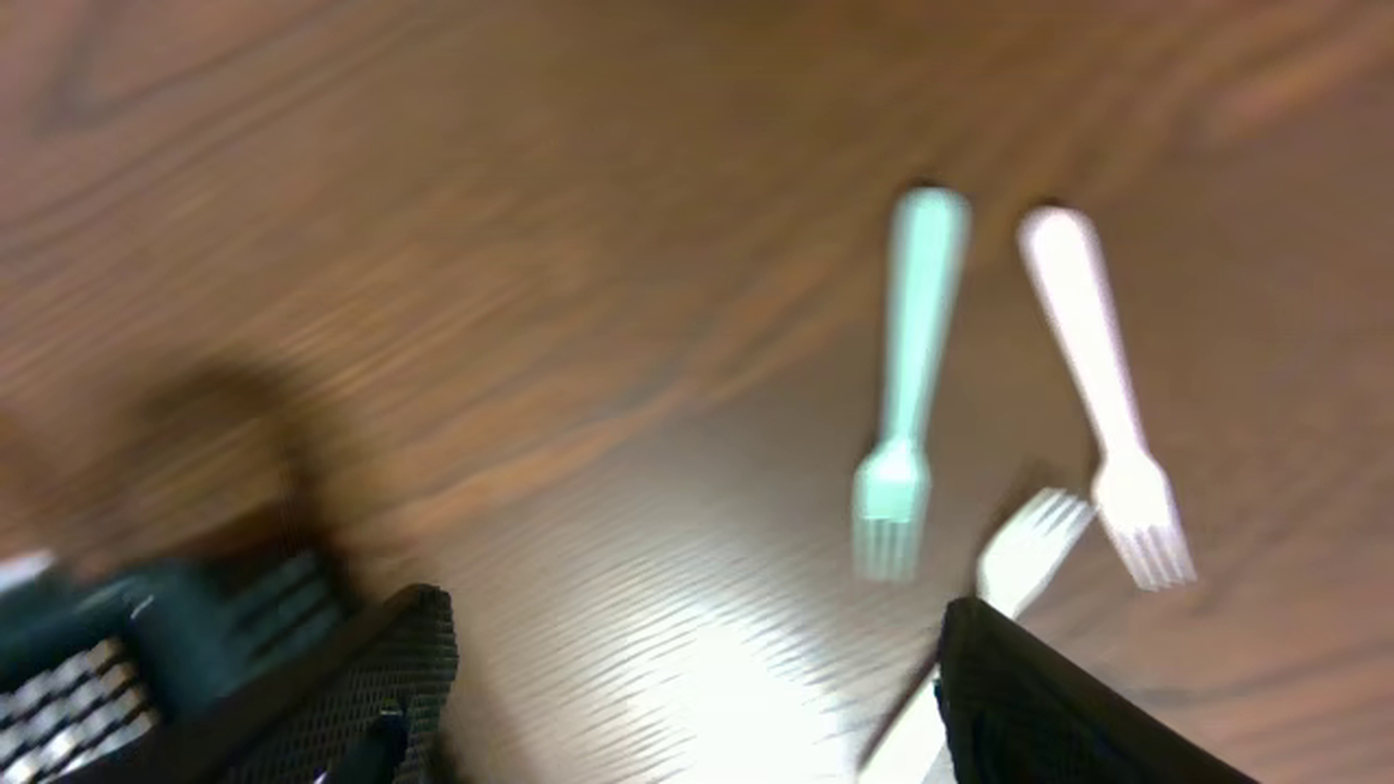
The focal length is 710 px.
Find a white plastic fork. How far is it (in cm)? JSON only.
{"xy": [1061, 253], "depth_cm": 28.4}
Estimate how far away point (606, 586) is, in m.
0.318
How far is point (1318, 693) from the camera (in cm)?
30.0
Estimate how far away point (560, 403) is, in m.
0.309
